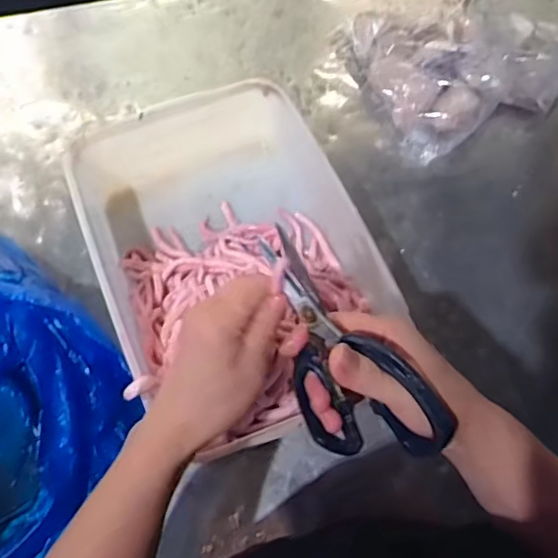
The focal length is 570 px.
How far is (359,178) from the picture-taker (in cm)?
70.5

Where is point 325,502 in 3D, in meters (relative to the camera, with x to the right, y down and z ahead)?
(0.047, 0.227, 0.575)

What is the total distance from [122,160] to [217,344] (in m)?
0.395

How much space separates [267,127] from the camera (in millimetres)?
684

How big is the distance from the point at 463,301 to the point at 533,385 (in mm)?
118

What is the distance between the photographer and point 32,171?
71.6cm

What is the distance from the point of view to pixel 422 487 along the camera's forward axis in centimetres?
56.5

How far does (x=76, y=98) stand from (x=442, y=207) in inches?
19.60

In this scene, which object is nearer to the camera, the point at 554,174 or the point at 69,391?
the point at 69,391

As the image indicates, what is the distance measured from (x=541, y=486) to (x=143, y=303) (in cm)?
41.4

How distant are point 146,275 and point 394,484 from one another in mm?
342

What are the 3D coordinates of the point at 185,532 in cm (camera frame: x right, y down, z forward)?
(-9.0, 24.4, 54.6)

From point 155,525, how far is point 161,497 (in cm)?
1.8

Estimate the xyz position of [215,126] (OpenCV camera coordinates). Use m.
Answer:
(-0.077, -0.183, 0.684)

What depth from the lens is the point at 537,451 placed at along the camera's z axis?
365mm

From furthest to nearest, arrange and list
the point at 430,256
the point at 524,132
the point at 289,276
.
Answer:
the point at 524,132, the point at 430,256, the point at 289,276

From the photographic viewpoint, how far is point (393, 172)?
27.80 inches

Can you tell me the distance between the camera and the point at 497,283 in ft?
2.096

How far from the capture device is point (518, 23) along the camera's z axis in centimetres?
75.2

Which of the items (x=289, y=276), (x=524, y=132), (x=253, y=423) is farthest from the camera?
(x=524, y=132)

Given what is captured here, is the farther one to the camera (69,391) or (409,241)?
(409,241)

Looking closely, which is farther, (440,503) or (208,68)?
(208,68)

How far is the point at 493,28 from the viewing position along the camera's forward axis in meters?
0.730
